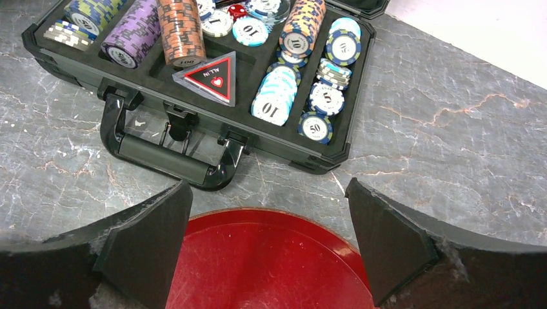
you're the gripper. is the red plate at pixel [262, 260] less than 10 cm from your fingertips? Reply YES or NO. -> NO.
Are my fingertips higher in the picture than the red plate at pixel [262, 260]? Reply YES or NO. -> YES.
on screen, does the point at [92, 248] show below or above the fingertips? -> Below.
